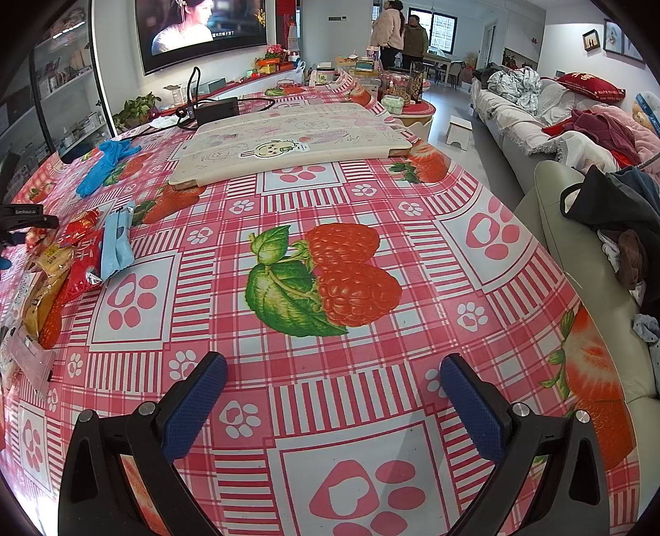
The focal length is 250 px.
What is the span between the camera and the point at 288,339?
0.393 feet

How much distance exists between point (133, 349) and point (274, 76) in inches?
133.25

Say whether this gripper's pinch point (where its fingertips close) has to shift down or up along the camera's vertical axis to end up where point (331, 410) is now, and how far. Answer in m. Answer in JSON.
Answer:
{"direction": "down", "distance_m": 0.019}

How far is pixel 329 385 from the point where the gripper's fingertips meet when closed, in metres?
0.02

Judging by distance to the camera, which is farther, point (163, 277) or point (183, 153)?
point (183, 153)

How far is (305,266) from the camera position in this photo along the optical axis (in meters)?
0.15

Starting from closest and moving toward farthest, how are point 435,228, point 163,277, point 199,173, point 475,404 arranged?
point 475,404 → point 163,277 → point 435,228 → point 199,173

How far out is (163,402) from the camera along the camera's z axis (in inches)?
2.57

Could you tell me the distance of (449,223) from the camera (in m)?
0.17

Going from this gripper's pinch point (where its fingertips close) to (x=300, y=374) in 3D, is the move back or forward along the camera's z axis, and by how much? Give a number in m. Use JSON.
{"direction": "back", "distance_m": 0.019}

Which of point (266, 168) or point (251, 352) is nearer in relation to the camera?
point (251, 352)

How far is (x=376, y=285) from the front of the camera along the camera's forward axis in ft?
0.46

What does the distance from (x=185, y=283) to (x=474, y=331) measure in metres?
0.17

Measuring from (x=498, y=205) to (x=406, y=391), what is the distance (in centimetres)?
14.0

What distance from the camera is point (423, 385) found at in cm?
10.5

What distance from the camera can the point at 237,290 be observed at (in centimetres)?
13.5

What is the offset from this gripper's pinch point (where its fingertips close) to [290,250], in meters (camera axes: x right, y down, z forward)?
(-0.026, -0.056, 0.024)

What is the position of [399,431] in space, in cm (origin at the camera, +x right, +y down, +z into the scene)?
(2.9, 6.5, 9.4)

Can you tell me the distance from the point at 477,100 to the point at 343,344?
3.04 metres

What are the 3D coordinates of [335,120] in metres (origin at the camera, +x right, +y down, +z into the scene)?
(0.004, -0.198, 0.268)

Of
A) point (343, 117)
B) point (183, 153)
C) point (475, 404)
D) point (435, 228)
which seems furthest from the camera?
point (343, 117)

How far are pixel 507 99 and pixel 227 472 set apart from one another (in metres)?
3.06

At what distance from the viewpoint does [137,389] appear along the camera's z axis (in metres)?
0.10

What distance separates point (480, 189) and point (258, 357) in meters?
0.19

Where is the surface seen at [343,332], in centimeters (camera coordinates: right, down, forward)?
(0.6, 2.5, 12.2)

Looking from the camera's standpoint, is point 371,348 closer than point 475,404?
No

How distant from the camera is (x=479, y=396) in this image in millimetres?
71
